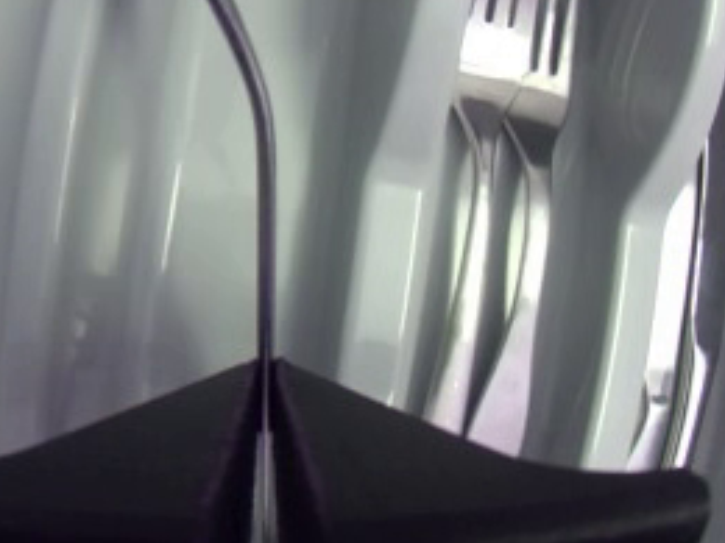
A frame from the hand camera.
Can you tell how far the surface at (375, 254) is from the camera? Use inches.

about 5.3 in

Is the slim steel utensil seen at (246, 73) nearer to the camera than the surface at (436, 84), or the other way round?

the surface at (436, 84)

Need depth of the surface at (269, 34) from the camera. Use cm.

about 14.6 cm

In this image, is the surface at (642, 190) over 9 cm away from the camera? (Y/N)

Y

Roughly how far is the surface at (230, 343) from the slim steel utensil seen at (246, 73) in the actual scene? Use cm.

about 6.5 cm

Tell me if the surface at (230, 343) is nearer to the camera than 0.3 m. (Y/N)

Y

